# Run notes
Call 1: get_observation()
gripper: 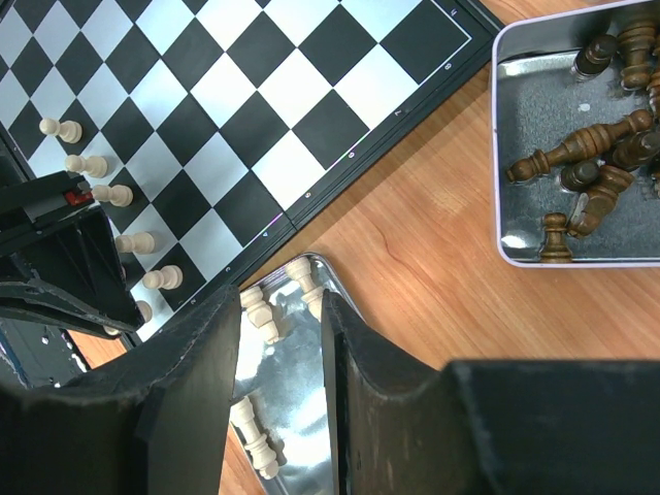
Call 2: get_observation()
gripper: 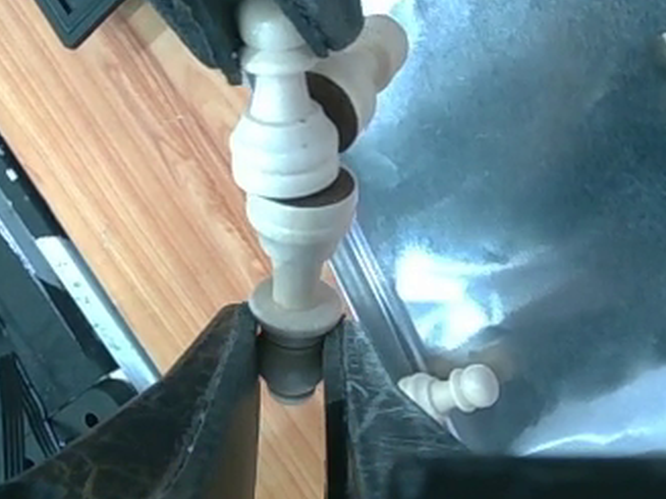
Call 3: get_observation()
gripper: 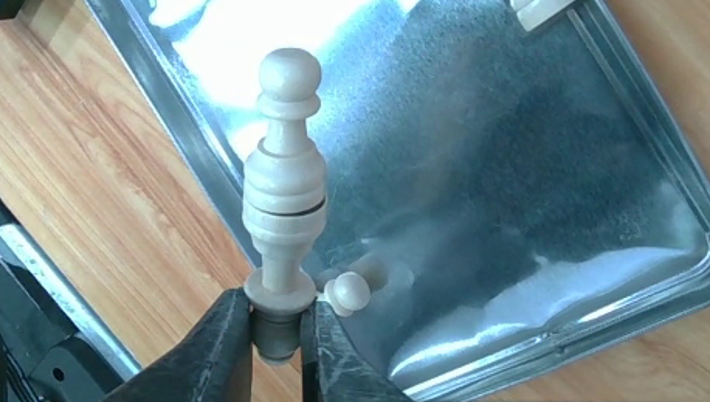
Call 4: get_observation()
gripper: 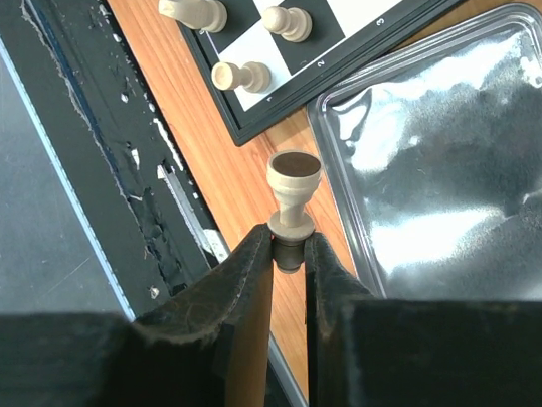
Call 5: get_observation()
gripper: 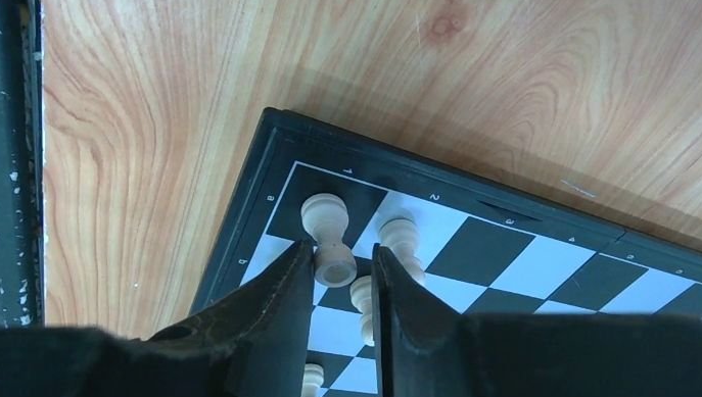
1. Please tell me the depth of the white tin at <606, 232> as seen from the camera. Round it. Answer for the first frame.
0.25 m
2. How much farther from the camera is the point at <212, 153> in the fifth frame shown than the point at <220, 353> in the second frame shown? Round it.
0.04 m
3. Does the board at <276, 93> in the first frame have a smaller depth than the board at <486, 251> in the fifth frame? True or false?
false
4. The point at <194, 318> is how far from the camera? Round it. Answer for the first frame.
0.11 m
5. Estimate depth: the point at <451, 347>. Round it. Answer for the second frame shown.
0.25 m
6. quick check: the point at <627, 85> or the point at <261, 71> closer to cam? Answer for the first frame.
the point at <627, 85>
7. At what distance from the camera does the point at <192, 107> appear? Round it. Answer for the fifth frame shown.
0.15 m
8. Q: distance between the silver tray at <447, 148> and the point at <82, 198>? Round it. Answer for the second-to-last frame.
0.29 m
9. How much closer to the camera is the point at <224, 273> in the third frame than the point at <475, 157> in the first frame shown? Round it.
0.03 m
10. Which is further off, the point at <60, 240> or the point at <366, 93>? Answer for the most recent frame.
the point at <60, 240>
